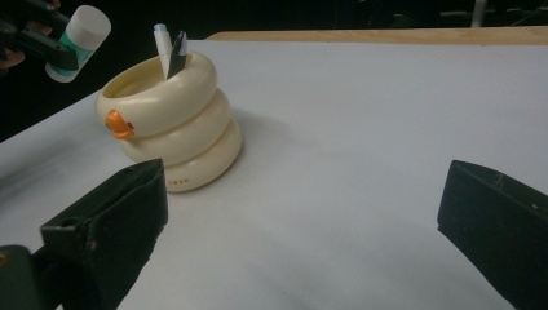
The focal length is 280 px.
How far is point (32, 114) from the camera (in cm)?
54.0
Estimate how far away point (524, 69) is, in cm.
26.3
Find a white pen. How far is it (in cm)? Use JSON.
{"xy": [162, 38], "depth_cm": 24.3}
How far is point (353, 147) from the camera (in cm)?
24.4
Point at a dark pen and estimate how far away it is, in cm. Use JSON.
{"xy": [177, 61], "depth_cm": 20.8}
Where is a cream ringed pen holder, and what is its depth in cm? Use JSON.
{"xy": [168, 119], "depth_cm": 20.4}
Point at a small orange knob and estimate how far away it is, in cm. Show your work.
Location: (120, 127)
Edges: (107, 114), (130, 137)
Size in pixels = sqrt((130 - 107)^2 + (137 - 114)^2) = 33 px
True size ≈ 2.2 cm
Depth = focal length * true size / size in pixels = 280 * 2.2 / 33 = 18.7 cm
